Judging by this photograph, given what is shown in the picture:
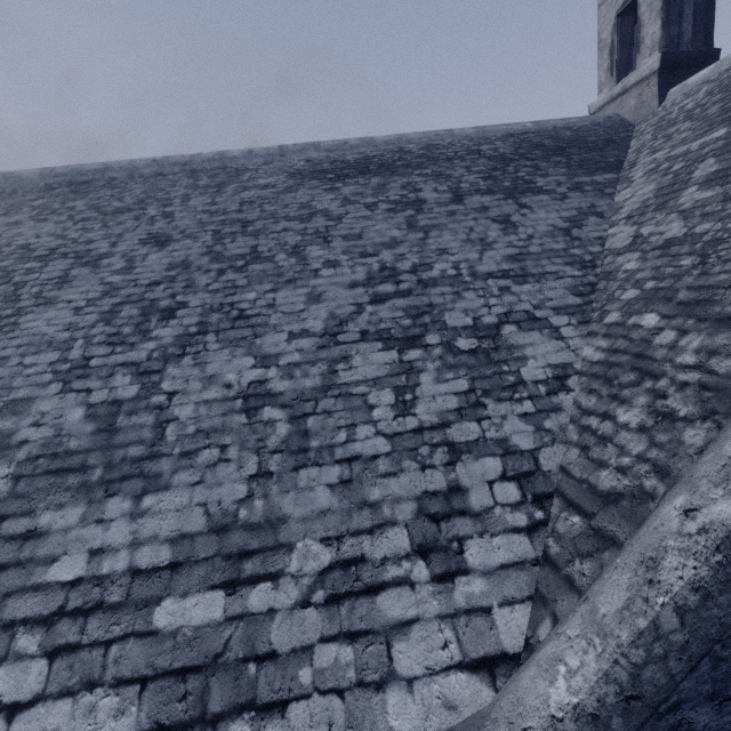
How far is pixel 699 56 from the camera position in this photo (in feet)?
23.4

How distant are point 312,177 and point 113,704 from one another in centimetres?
734

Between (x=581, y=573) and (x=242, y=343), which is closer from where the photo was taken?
(x=581, y=573)

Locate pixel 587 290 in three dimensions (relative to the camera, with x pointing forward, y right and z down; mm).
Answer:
(4859, 2954, -995)

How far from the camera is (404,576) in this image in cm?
300

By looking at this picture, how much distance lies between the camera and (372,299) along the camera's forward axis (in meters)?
4.82

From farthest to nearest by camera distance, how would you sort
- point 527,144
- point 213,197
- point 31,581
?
point 527,144 → point 213,197 → point 31,581

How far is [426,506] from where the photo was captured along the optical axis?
3316 millimetres

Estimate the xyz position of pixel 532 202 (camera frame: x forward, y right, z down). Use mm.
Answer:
(6051, 2770, -2694)

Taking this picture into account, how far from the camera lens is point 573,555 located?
286 centimetres

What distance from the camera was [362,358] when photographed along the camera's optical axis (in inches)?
169

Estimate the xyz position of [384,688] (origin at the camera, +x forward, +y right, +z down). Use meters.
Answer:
(2.61, 0.13, 2.30)

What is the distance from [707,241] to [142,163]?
9061 mm

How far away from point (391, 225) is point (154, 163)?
201 inches

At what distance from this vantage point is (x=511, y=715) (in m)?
2.24

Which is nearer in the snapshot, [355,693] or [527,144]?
[355,693]

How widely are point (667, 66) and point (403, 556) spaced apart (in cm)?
1006

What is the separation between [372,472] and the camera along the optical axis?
350 centimetres

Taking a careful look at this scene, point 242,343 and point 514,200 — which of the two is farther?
point 514,200

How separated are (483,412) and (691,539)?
1.92 m

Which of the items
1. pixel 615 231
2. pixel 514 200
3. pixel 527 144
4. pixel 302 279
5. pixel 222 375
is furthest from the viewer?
pixel 527 144

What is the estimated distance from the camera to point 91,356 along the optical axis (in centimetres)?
435

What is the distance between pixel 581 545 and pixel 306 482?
2346 millimetres
